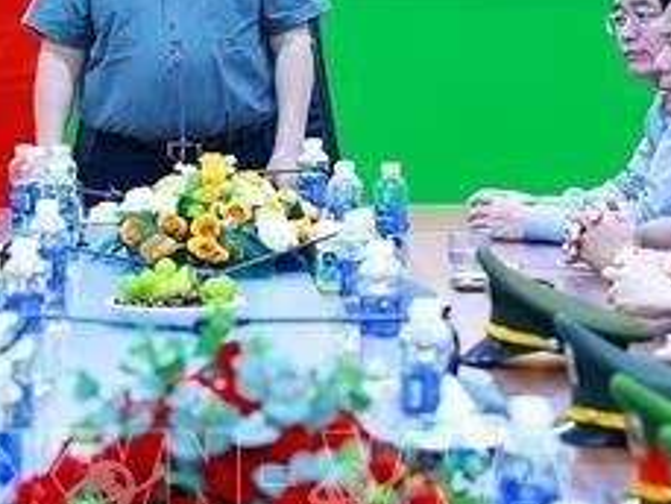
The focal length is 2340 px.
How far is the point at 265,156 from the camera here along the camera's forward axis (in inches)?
206

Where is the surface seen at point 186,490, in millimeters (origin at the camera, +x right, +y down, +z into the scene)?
(-133, 212, 2100)

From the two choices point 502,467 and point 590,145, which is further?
point 590,145

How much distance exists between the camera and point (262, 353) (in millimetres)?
2118

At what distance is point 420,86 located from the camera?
23.7 ft

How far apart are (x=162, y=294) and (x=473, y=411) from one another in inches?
39.8

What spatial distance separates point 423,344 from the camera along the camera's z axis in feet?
9.18

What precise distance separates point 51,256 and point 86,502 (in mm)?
1644

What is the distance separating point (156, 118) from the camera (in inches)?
201

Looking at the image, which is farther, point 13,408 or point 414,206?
point 414,206

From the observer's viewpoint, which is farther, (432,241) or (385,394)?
(432,241)

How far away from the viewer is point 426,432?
252 cm

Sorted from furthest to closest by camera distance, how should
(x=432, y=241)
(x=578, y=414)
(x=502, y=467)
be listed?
(x=432, y=241), (x=578, y=414), (x=502, y=467)

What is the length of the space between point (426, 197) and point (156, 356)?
16.9 ft

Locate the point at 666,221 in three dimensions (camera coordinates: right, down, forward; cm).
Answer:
(66, -6, 472)

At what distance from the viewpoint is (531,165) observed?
7.27 metres

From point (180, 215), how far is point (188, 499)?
70.3 inches

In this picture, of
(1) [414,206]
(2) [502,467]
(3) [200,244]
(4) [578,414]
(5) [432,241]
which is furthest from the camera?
(1) [414,206]

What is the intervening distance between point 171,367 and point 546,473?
0.41 metres

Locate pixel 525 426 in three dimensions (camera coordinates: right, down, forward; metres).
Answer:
(0.18, 0.17, 2.30)

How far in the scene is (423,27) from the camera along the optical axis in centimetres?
718

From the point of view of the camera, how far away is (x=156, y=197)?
395 centimetres

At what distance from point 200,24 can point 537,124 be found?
2.32 metres
